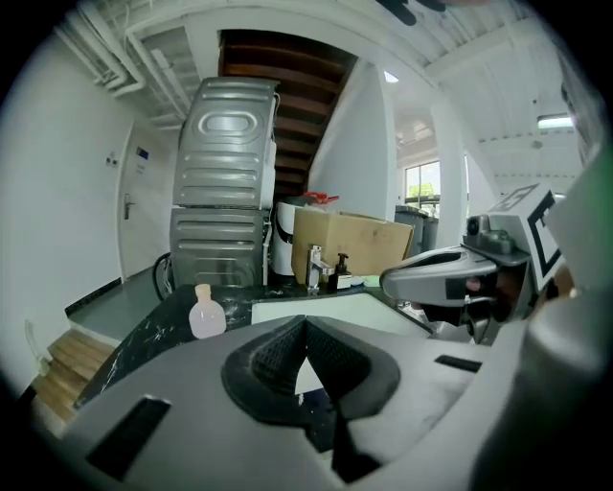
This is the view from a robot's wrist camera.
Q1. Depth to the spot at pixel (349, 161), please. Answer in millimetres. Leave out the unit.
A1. 1307

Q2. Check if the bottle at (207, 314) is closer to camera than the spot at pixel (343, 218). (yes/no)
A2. Yes.

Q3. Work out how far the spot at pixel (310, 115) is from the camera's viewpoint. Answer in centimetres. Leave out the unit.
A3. 136.7

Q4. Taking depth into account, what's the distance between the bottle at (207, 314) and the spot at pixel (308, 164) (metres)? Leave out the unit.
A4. 2.234

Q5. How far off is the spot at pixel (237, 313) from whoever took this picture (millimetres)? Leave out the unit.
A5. 349

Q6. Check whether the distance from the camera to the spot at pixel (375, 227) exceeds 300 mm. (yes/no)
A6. Yes.

